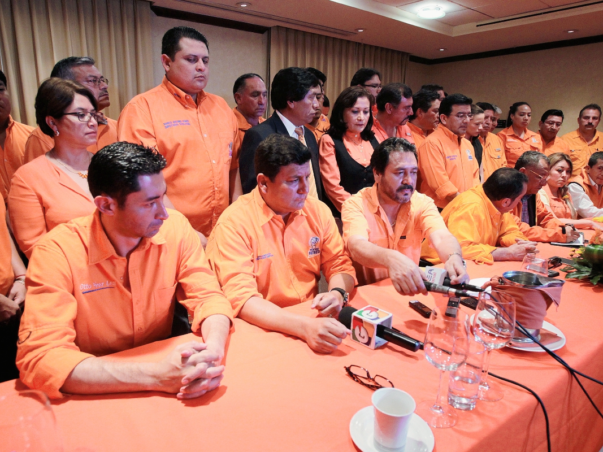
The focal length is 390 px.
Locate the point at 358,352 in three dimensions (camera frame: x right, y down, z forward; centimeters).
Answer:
(17, 39, 121)

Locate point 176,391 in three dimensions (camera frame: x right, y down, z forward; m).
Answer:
(-0.31, 0.41, 0.98)

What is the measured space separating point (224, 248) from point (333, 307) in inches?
19.5

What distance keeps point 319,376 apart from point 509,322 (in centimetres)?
53

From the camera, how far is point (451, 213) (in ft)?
8.57

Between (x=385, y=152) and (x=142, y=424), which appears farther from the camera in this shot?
(x=385, y=152)

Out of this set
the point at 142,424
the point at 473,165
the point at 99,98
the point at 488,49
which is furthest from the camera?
the point at 488,49

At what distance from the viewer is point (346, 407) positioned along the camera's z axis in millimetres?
959

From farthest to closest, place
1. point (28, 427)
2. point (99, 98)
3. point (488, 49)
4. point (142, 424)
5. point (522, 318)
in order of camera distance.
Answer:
point (488, 49), point (99, 98), point (522, 318), point (142, 424), point (28, 427)

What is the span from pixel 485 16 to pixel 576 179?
8.96 ft

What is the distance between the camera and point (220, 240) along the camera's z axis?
1.59 meters

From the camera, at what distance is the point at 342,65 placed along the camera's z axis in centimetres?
656

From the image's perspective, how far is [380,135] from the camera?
3.35 metres

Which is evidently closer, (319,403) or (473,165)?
(319,403)

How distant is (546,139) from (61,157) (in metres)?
5.83

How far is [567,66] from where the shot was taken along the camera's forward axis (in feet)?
21.4

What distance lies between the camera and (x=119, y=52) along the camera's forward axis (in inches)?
177

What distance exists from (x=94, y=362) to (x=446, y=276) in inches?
49.3

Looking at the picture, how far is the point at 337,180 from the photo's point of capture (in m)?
2.84

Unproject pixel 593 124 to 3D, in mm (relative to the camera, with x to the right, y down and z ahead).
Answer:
(3969, -1390, 5404)

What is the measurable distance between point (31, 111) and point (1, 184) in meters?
2.34

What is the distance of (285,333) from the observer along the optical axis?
1.31 meters

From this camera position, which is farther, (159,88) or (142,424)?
(159,88)
